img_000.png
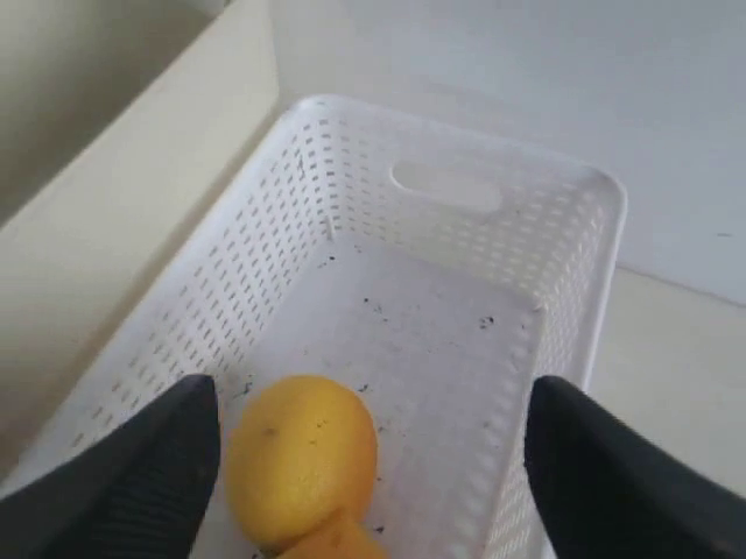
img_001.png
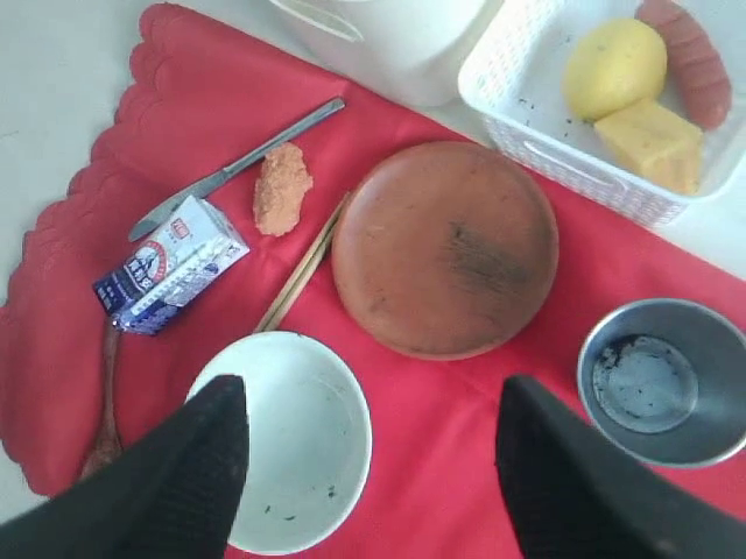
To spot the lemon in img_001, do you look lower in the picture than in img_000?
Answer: no
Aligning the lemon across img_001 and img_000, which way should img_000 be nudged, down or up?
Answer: up
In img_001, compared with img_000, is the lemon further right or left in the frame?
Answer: right
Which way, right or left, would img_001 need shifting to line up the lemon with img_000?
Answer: left
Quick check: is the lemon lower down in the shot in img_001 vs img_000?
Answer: no
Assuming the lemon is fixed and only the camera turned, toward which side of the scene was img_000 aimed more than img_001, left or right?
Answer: right
